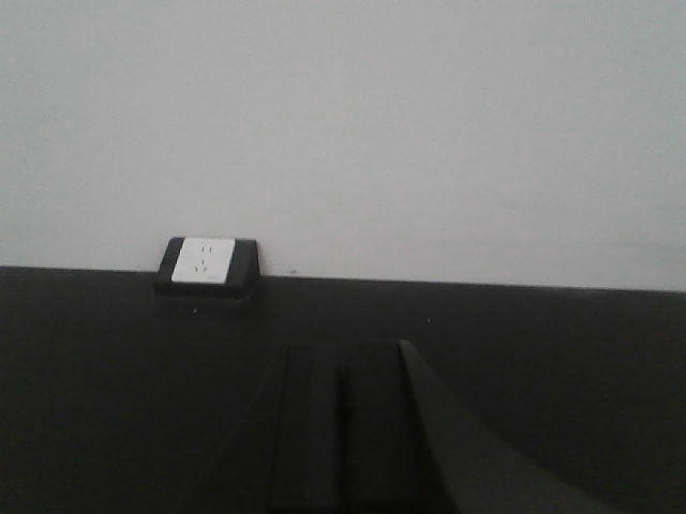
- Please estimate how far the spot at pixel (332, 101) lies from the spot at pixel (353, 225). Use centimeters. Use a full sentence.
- The Euclidean distance from the spot at pixel (332, 101) to the spot at pixel (353, 225) measures 19.2 centimeters.
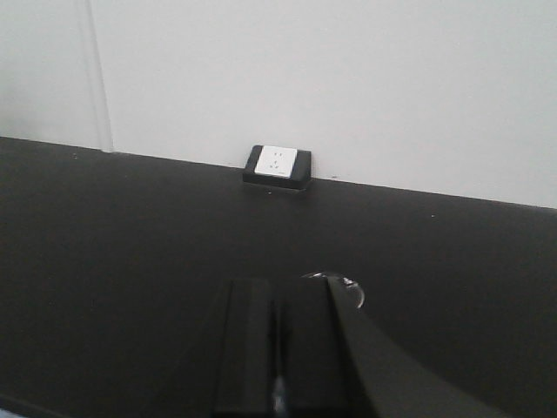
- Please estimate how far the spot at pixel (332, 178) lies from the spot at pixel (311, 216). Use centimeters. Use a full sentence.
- The Euclidean distance from the spot at pixel (332, 178) to the spot at pixel (311, 216) measures 20.4 centimeters.
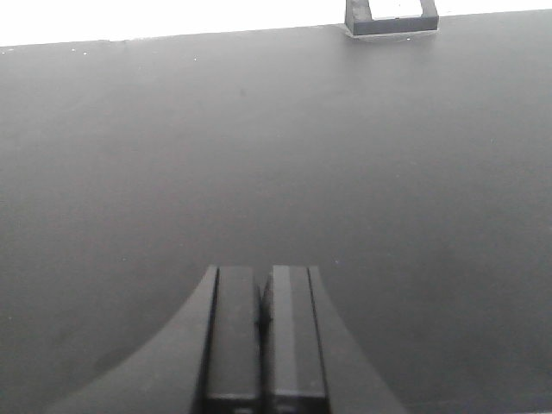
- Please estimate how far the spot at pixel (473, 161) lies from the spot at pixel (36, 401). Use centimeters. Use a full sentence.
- The Euclidean distance from the spot at pixel (473, 161) to the spot at pixel (36, 401) measures 38.6 centimeters.
